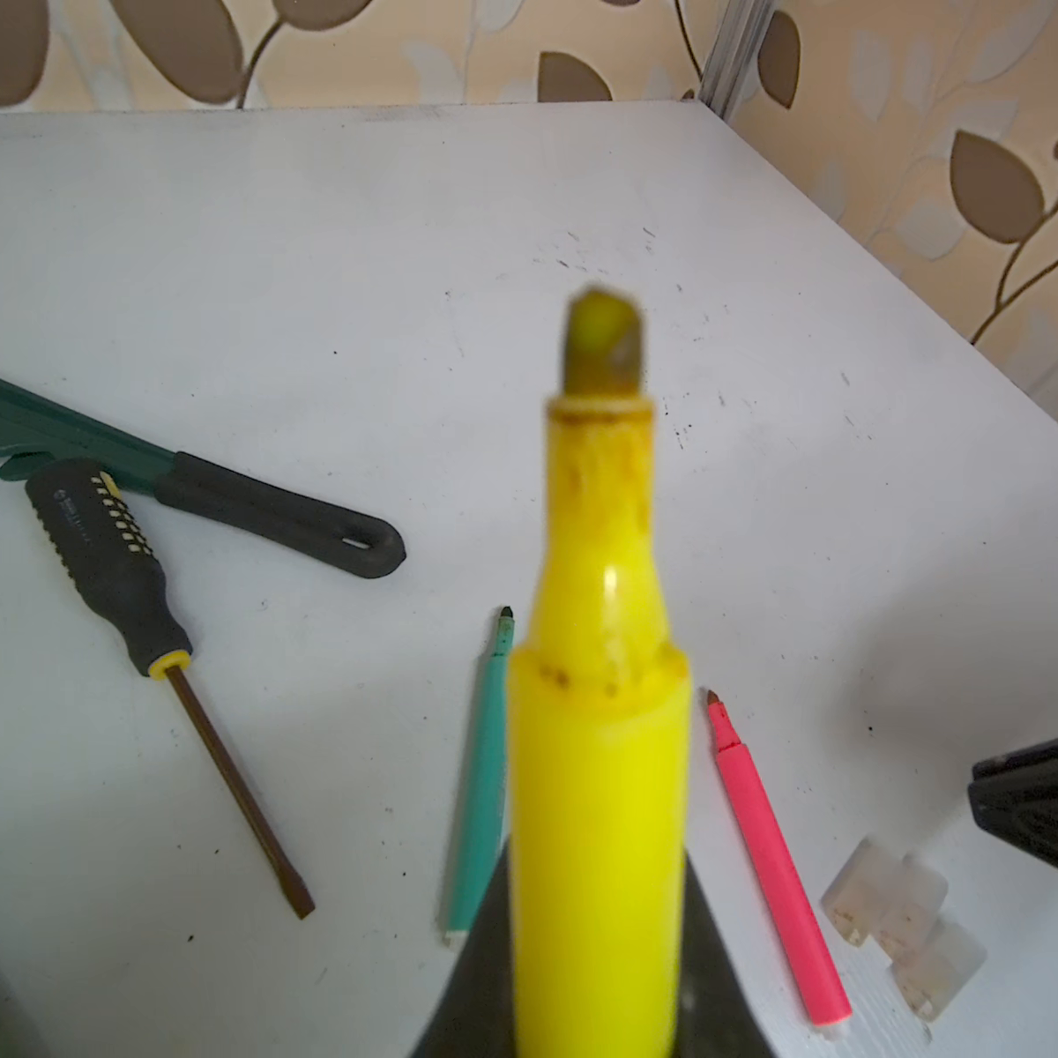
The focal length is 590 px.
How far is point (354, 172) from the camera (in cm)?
43.3
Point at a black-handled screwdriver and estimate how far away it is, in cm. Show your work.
Pixel: (93, 531)
Endpoints: (55, 462), (306, 915)
Apparent span = sqrt((306 - 55)^2 + (915 - 462)^2) = 518 px
Real span ≈ 18.6 cm
Depth = focal length * real span / apparent span = 590 * 18.6 / 518 = 21.2 cm
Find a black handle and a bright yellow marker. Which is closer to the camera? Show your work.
Black handle: pixel (334, 534), depth ≈ 25.9 cm
Bright yellow marker: pixel (587, 920), depth ≈ 4.5 cm
Comparison: 4.5 < 25.9
Closer: bright yellow marker
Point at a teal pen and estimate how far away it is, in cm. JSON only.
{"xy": [487, 762], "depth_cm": 22.6}
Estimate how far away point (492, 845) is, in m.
0.213
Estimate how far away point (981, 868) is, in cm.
26.6
